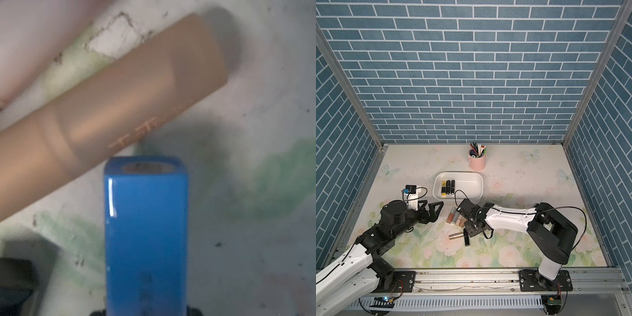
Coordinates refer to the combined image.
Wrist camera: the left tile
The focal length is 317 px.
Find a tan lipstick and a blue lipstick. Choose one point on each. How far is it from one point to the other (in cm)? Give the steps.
Tan lipstick: at (73, 138), depth ≈ 8.1 cm
Blue lipstick: at (146, 241), depth ≈ 7.1 cm
Offset across the image ≈ 2.8 cm
Depth offset = 8.1 − 7.1 = 1.0 cm
Total distance = √(offset across the image² + depth offset²) = √(2.8² + 1.0²) = 3.0 cm
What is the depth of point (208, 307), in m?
0.106
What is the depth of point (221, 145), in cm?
9.8
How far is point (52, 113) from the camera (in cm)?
8.3
